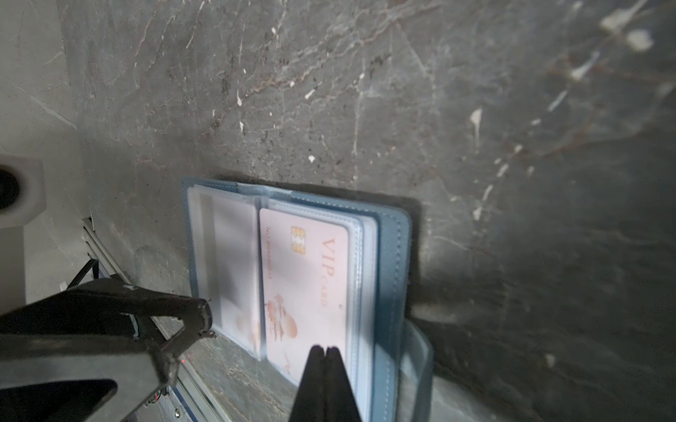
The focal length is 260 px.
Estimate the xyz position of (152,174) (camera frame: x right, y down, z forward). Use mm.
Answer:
(-176, -33, 235)

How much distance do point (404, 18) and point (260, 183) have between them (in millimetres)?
98

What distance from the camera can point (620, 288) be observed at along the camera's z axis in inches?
2.63

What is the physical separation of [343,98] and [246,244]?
0.09 meters

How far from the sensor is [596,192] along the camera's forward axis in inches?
2.62

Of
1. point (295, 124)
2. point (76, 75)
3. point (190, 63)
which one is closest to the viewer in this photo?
point (295, 124)

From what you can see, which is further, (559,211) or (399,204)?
(399,204)

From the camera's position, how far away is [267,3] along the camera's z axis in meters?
0.12

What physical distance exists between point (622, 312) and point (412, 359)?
0.06 meters

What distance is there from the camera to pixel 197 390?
25.6cm

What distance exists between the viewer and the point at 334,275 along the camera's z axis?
0.357 feet

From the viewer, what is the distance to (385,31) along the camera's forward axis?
0.09 m

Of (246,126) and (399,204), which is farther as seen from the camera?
(246,126)

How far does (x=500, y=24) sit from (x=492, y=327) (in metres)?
0.08

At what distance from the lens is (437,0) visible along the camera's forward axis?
0.08m

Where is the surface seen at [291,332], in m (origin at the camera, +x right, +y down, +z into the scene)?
(-0.025, 0.059, 0.132)

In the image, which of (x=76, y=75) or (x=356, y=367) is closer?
(x=356, y=367)

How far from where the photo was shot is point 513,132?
0.07m

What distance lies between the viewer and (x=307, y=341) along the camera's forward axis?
126 millimetres

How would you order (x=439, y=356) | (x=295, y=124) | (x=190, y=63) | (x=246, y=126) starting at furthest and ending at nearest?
(x=190, y=63), (x=246, y=126), (x=295, y=124), (x=439, y=356)

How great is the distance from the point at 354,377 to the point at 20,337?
12.9 centimetres

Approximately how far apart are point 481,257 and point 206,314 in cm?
13.3

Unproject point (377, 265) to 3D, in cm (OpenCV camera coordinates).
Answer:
(1.4, 1.9, 9.8)
